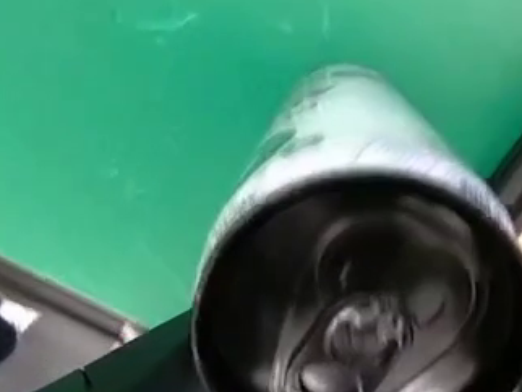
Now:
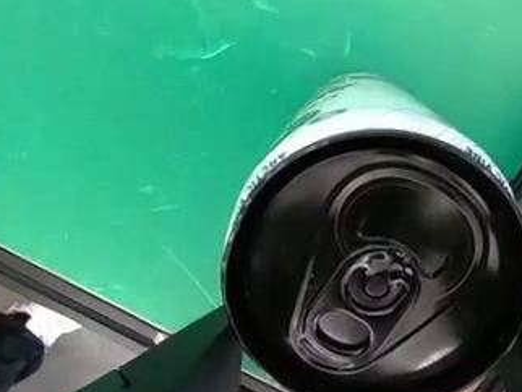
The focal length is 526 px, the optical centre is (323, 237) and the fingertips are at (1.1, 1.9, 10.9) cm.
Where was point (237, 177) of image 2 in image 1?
[211, 156]
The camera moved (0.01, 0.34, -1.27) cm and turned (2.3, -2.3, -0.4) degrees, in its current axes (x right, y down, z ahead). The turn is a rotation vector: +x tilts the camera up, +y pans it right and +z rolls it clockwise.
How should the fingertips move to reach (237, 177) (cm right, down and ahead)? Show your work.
Same point in image 1: (211, 156)
Lens distortion: small
Without the rotation = (211, 156) rotated by (-2.3, 2.3, 0.4) degrees = (234, 177)
Shift in x = 234 - 237 = -3 px, too small to triangulate
Estimated depth ≈ 24.0 cm
Right of the camera = (x - centre x) · depth / focal length = (237 - 323) · 24.0 / 526 = -3.9 cm
Down from the camera = (y - centre y) · depth / focal length = (177 - 237) · 24.0 / 526 = -2.7 cm
From the fingertips = (right, down, depth) - fingertips = (-3.9, -2.7, 24.0) - (1.1, 1.9, 10.9) = (-5.0, -4.6, 13.1) cm
Between the fingers? no
